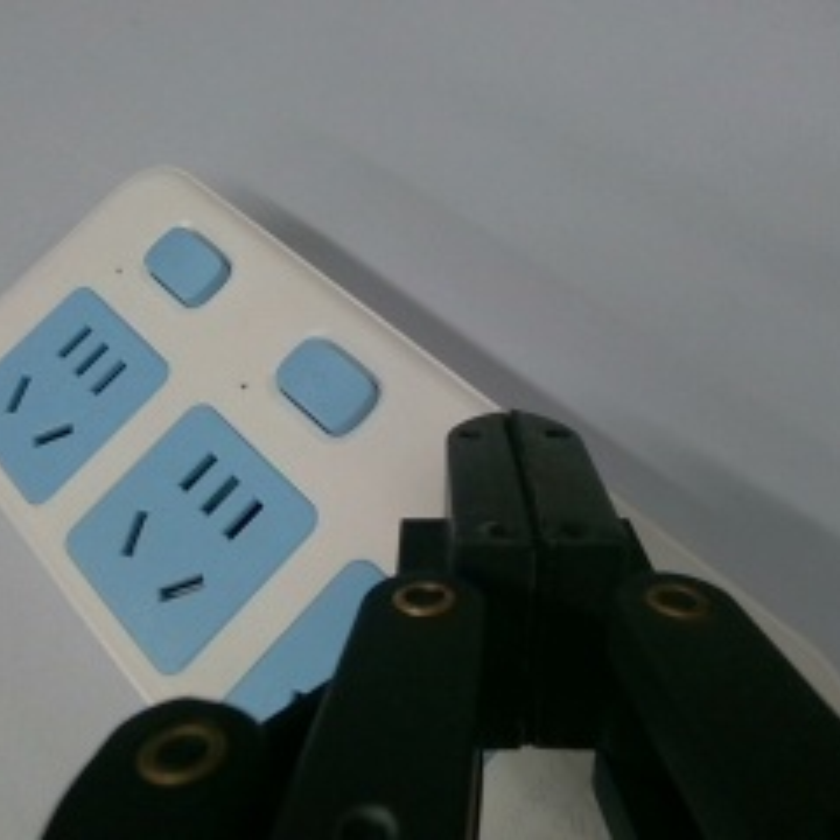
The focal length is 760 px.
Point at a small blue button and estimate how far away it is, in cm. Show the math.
Pixel: (187, 260)
Edge pixels: (165, 287), (209, 243)
Apparent size = sqrt((209 - 165)^2 + (287 - 243)^2) = 62 px
Actual size ≈ 1.2 cm
Depth = focal length * actual size / apparent size = 760 * 1.2 / 62 = 14.7 cm
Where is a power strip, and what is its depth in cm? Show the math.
Pixel: (197, 418)
Edge pixels: (71, 600), (313, 275)
Apparent size = sqrt((313 - 71)^2 + (600 - 275)^2) = 405 px
Actual size ≈ 6.9 cm
Depth = focal length * actual size / apparent size = 760 * 6.9 / 405 = 12.9 cm
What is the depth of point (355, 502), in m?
0.12
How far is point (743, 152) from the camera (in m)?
0.16
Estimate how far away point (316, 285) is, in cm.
13.7
